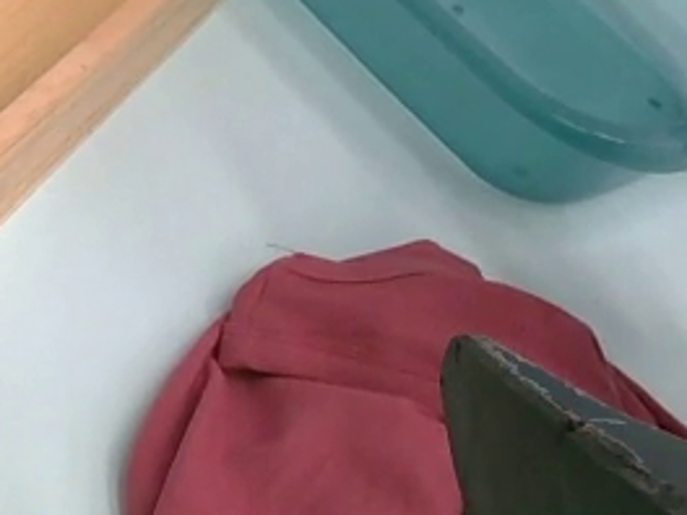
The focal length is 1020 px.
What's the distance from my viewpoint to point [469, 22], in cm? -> Approximately 66.2 cm.
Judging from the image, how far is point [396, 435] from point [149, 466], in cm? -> Somewhere around 9.7 cm.
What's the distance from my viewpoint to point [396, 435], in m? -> It's about 0.406 m away.
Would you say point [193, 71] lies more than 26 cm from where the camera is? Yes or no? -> Yes.
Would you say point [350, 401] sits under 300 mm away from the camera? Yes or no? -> No.
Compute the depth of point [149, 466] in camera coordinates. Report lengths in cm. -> Depth: 39.6 cm.
